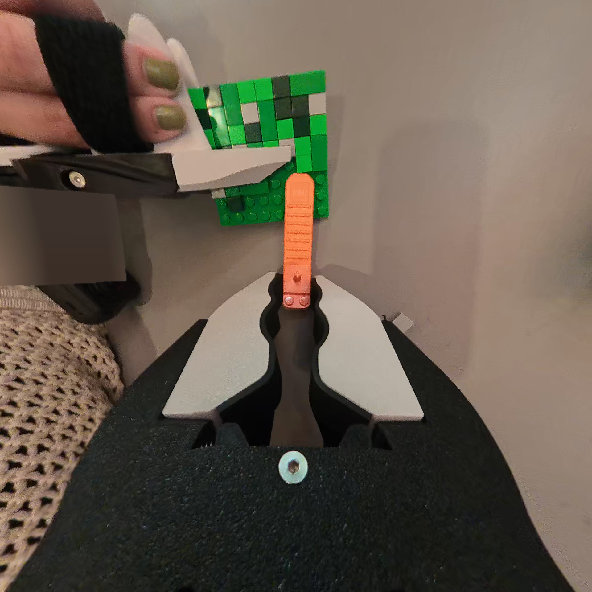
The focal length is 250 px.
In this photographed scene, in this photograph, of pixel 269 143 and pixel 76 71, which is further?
pixel 269 143

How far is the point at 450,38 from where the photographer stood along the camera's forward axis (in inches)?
4.88

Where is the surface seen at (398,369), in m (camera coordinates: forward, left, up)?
(0.075, -0.031, -0.022)

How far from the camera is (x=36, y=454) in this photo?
12.7 centimetres

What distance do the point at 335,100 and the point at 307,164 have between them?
0.173 ft

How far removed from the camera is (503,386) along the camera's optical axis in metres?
0.114

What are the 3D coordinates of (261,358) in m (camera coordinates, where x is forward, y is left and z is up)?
(0.077, 0.011, -0.020)

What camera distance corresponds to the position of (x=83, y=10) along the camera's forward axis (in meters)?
0.096

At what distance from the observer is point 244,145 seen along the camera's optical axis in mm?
124

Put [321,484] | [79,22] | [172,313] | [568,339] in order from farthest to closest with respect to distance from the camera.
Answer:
[172,313] > [568,339] > [79,22] > [321,484]

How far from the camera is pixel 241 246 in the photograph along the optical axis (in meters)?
0.167

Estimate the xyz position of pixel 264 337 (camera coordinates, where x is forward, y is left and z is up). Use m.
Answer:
(0.085, 0.011, -0.014)

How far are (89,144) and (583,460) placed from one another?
0.789 ft

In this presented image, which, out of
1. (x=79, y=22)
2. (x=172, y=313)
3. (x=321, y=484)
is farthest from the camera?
(x=172, y=313)

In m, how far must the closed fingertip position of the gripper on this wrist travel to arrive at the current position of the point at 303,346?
0.041

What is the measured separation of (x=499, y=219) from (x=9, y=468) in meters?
0.261

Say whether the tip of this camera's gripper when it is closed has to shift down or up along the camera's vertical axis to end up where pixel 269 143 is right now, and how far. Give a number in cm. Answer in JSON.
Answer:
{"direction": "up", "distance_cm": 6.6}

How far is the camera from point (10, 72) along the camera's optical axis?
0.268 feet

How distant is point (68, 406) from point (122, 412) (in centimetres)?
13.2

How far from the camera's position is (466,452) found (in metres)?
0.056

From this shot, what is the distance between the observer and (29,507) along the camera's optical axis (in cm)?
12.0

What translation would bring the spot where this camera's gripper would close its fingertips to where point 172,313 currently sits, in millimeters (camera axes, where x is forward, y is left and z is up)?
(44, 93, -23)

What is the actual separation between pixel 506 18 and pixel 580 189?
0.288ft

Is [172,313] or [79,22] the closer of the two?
[79,22]

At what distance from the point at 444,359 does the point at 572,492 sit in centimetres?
6.9

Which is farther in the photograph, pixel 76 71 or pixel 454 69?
pixel 454 69

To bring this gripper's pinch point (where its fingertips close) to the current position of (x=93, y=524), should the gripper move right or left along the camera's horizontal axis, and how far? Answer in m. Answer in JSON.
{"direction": "left", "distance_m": 0.037}
